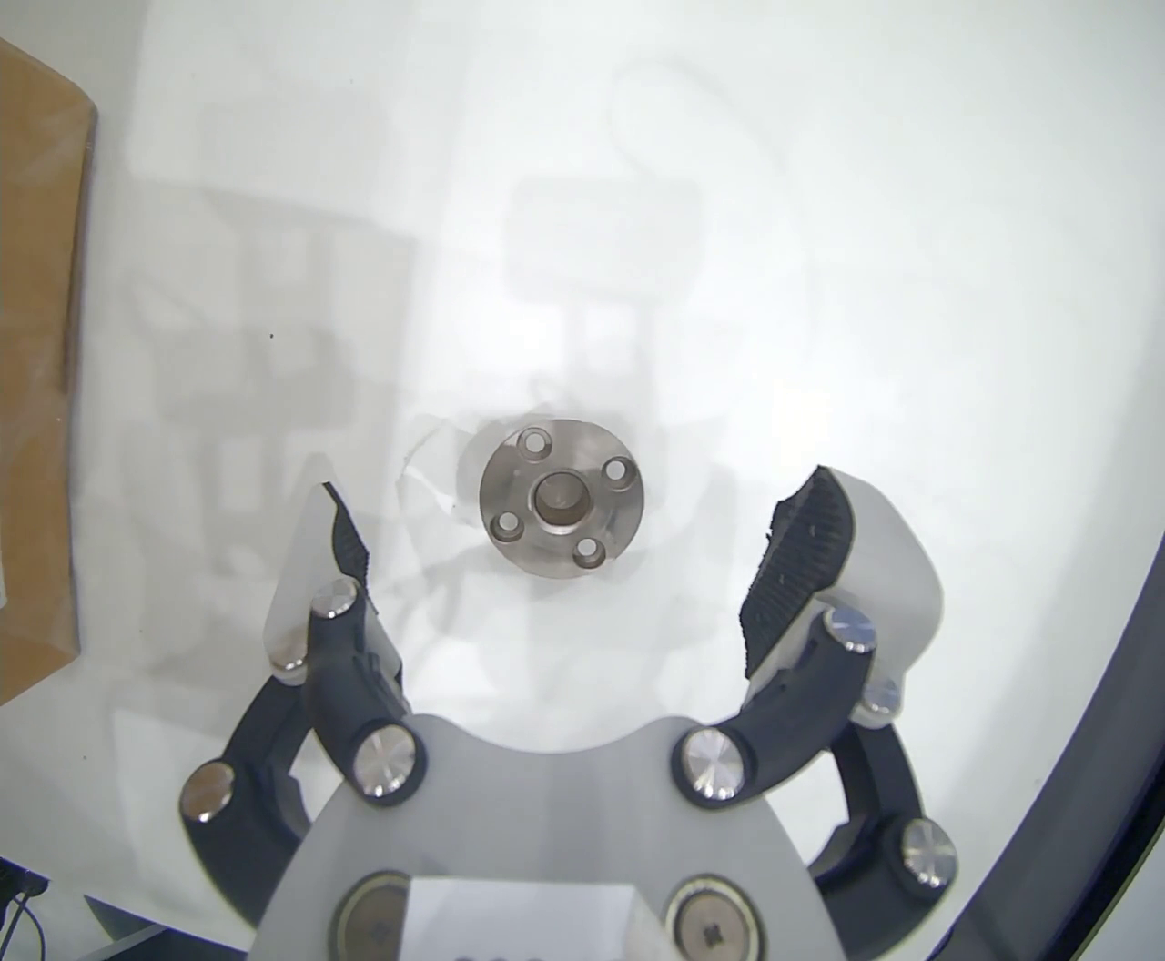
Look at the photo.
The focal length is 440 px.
Judging by the image, how wide do you think the flange is? Answer in cm.
=> 6
Quick one: depth of the flange? Answer in cm.
=> 15
